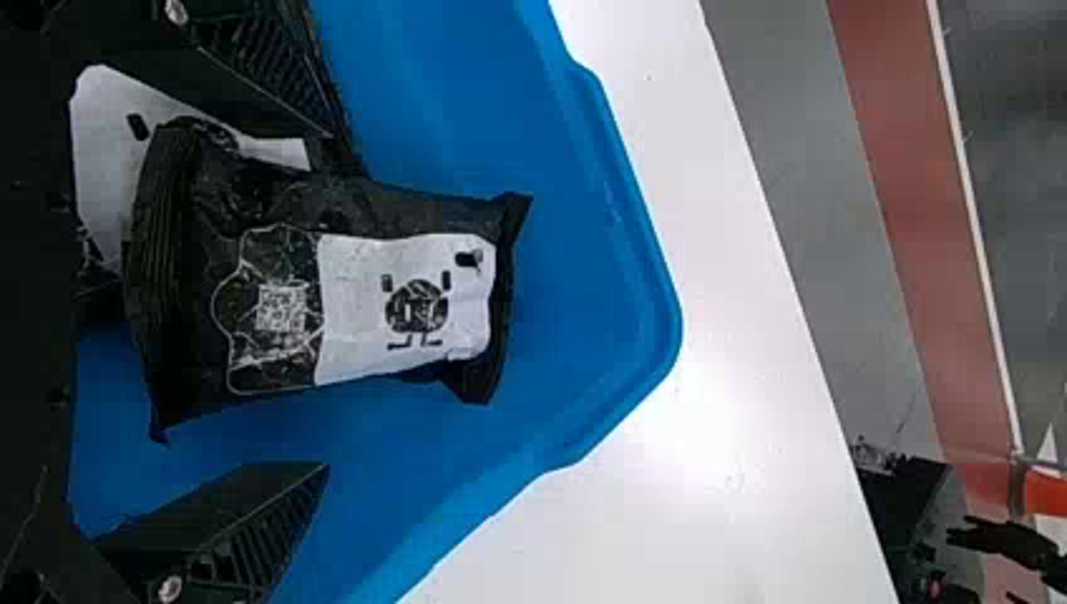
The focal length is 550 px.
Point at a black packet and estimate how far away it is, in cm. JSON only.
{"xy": [315, 278], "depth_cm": 16.8}
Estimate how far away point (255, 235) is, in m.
0.158
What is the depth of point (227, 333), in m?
0.153
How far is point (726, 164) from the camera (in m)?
0.358
